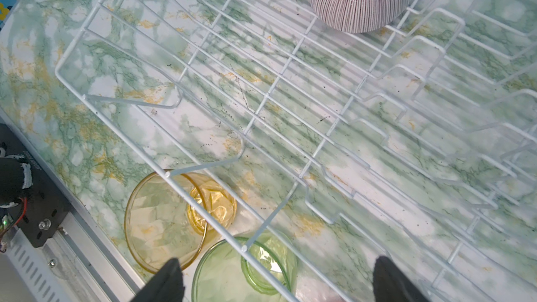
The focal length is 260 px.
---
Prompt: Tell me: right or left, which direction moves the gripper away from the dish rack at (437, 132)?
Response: Left

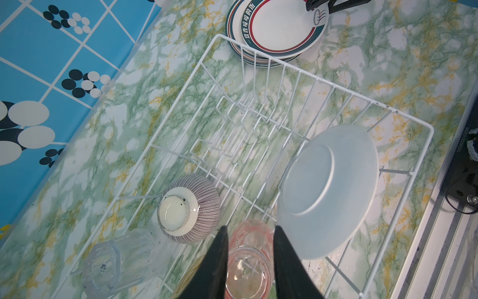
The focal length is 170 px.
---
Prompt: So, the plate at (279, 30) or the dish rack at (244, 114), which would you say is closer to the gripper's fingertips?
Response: The dish rack

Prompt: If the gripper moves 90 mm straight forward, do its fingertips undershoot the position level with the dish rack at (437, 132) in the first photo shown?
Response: Yes

